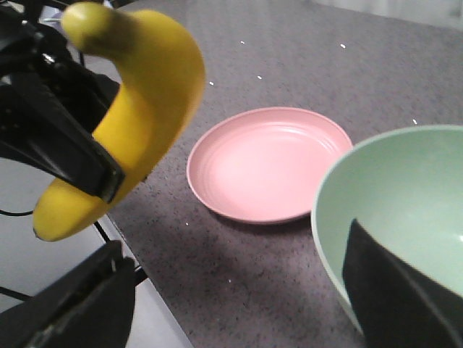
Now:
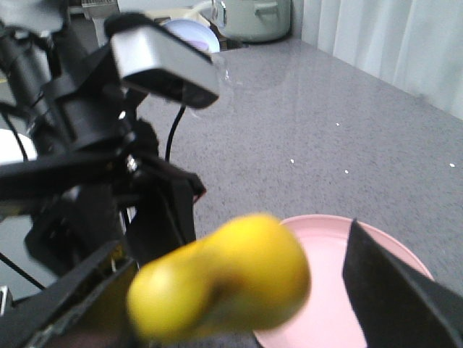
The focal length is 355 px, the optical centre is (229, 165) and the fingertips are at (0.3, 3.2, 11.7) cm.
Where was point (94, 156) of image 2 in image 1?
[14, 56]
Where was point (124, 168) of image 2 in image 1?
[43, 64]
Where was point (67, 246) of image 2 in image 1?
[22, 137]
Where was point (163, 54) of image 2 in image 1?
out of view
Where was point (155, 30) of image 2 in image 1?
out of view
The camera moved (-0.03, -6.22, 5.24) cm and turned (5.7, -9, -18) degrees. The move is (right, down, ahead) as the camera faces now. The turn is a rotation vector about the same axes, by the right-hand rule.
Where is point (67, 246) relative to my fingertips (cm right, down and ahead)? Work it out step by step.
In image 1: (22, 137)
Lens distortion: small
Corrected for the turn = (22, 137) rotated by (-5.7, 9, 18) degrees = (103, 123)
Parallax in y = 123 - 246 = -123 px
Pixels from centre = 123 - 165 = -42 px
Depth = (focal length * move down - pixels from centre * move ahead) / parallax = (355 * (-6.22) - (-42) * 5.24) / (-123) = (-2208.1 - (-220.08)) / (-123) = -1988.02 / (-123) = 16.2 cm
Right of the camera = (x - centre x) * depth / focal length = (67 - 229) * 16.2 / 355 = -7.4 cm
Down from the camera = (y - centre y) * depth / focal length = (246 - 165) * 16.2 / 355 = 3.7 cm
From the fingertips = (right, down, depth) - fingertips = (-7.4, 3.7, 16.2) - (0.3, 3.2, 11.7) = (-7.7, 0.5, 4.5) cm
Would the fingertips close on that exact spot? no
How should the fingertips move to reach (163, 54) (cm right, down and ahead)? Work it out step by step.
In image 1: out of view, so can't triangulate
Depth by eye ≈ 17.0 cm
Right of the camera = (x - centre x) * depth / focal length = (163 - 229) * 17.0 / 355 = -3.2 cm
Down from the camera = (y - centre y) * depth / focal length = (54 - 165) * 17.0 / 355 = -5.3 cm
From the fingertips = (right, down, depth) - fingertips = (-3.2, -5.3, 17.0) - (0.3, 3.2, 11.7) = (-3.5, -8.5, 5.3) cm
Would the fingertips close on that exact spot? no
